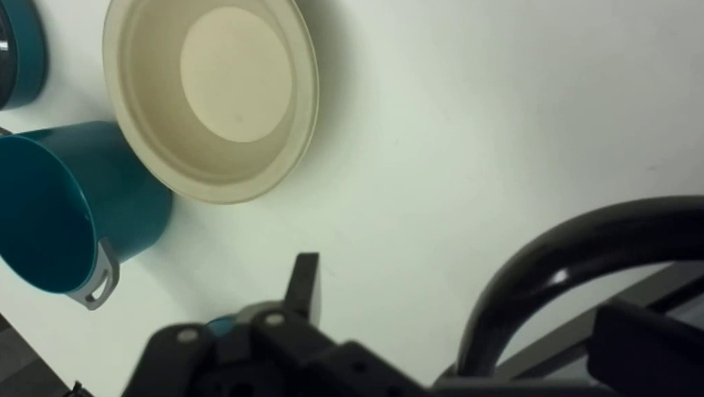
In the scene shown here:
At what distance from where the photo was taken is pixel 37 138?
321 millimetres

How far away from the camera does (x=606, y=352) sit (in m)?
0.145

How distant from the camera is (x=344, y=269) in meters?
0.350

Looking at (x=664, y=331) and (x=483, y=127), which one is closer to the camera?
(x=664, y=331)

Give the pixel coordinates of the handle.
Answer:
[556, 255]

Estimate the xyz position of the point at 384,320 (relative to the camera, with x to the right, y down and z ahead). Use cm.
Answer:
(2.3, 8.6, 35.0)

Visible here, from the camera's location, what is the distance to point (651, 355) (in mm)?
126

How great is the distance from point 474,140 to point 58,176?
0.328 metres

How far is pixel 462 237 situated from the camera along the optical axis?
311mm

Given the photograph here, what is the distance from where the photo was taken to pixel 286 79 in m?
0.322

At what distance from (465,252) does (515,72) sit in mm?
112

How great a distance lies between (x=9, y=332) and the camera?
69.0 centimetres

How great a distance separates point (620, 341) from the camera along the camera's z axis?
13.8cm

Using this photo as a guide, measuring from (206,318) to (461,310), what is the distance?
21.5 centimetres

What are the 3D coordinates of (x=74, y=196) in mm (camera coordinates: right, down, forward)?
(-232, -1, 418)

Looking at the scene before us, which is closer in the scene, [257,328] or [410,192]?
[257,328]

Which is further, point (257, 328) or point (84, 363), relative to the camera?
point (84, 363)

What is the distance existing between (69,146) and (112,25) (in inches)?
3.27
